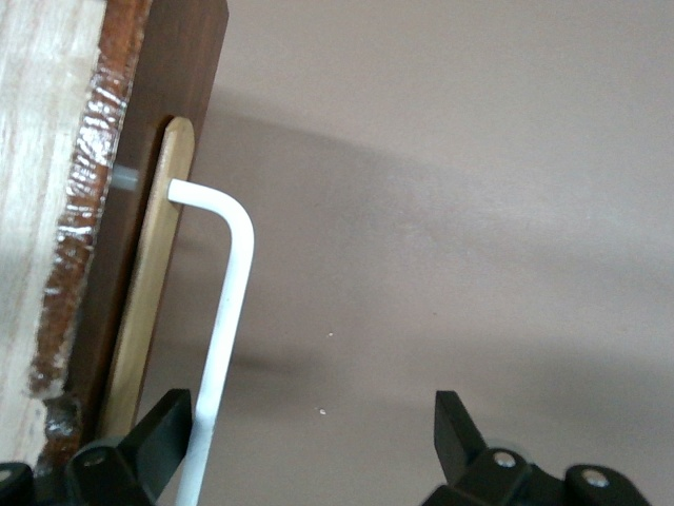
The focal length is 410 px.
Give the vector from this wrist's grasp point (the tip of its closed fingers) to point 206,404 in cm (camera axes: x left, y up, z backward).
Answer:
(3.4, 1.3, 2.8)

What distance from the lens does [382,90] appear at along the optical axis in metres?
0.289

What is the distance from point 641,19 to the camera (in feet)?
1.004

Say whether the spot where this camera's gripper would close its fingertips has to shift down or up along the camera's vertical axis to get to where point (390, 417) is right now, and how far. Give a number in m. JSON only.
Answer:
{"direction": "down", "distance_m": 0.052}

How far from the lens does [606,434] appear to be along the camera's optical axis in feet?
1.005

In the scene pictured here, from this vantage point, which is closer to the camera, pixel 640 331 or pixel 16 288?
pixel 16 288

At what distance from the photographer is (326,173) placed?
11.24 inches

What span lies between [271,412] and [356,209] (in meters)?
0.154

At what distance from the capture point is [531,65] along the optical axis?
29.8cm

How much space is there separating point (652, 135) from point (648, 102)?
2.5 cm

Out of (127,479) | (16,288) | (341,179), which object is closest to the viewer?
(127,479)

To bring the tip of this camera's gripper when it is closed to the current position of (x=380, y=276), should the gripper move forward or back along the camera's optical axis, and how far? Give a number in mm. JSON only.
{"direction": "forward", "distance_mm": 125}

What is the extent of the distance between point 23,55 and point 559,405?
361 mm

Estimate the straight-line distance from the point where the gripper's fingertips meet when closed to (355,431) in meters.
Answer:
0.140

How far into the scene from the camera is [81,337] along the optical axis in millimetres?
113

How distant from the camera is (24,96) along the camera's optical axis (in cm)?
12.7

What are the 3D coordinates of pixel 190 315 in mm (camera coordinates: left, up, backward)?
(103, -40, -278)

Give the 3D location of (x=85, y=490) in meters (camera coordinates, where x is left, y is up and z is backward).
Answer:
(0.059, -0.054, -0.093)

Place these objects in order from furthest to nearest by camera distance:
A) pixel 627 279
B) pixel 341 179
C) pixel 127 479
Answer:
pixel 627 279 > pixel 341 179 > pixel 127 479

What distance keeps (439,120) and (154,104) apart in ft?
0.712

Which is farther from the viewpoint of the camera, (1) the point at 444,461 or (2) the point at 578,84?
(2) the point at 578,84

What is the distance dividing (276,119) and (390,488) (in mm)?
274

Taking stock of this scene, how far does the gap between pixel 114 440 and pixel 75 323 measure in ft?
0.150

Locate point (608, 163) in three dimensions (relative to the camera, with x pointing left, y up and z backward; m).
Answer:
(-0.202, 0.071, -0.305)

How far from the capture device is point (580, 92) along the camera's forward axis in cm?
30.2

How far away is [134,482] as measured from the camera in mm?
91
